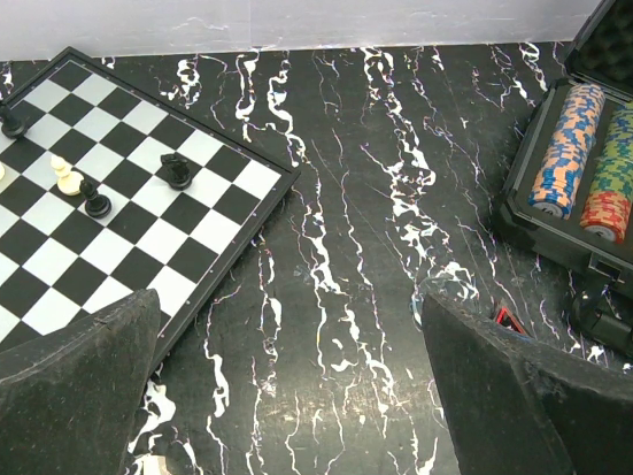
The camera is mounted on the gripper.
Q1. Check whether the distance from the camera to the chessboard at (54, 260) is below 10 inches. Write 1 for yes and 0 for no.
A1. 0

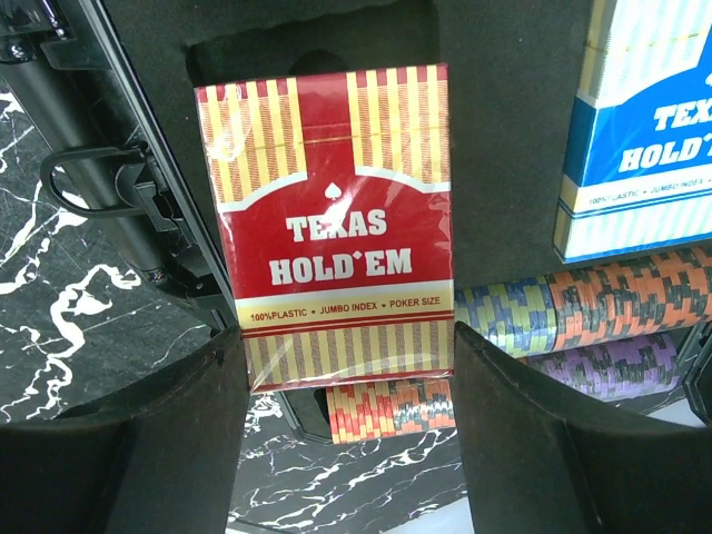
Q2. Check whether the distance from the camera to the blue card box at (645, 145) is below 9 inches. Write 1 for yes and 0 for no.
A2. 1

